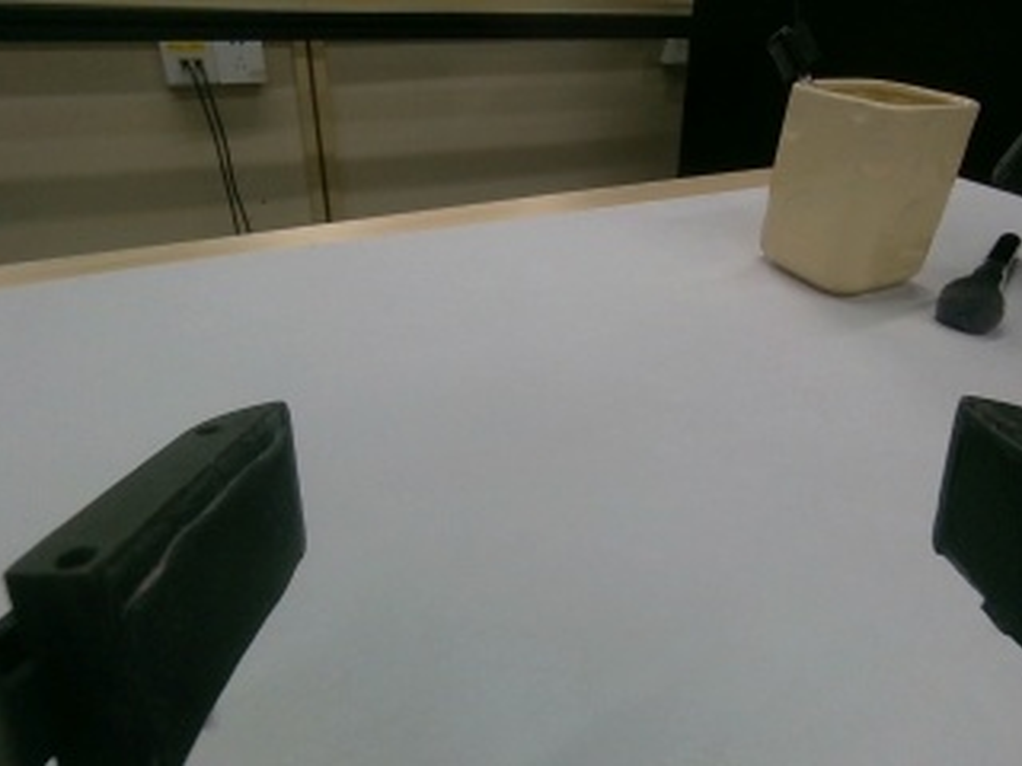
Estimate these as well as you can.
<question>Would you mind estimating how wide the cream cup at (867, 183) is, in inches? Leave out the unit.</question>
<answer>3.9</answer>
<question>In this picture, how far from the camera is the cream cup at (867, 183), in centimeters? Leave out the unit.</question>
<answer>37.1</answer>
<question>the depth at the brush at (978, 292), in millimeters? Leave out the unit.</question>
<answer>377</answer>
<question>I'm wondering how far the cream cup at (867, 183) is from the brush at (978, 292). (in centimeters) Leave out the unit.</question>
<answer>8.6</answer>
